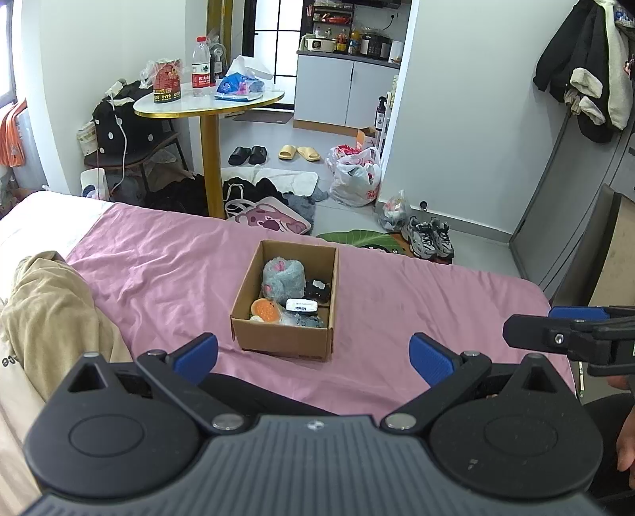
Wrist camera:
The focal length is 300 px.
From where this photo was taken, how far away is the surface at (200, 258)? Report lengths in mm. 645 mm
What is the true 3D distance from the bottle located at (200, 64) to the cardboard box located at (283, 341)? Report lengths in mm. 909 mm
The surface at (103, 366) is how far from the camera? Report lengths in mm. 74 mm
Check whether the red can located at (165, 81) lies at a greater depth than the cardboard box located at (283, 341). yes
distance from camera to the small white pack located at (301, 306)? Report lengths in mm. 493 mm
Next, the distance between the red can located at (165, 81) and the surface at (103, 366). Report lengths in mm. 1009 mm
In terms of distance from the camera, does the surface at (157, 115) exceed the surface at (511, 143)? no
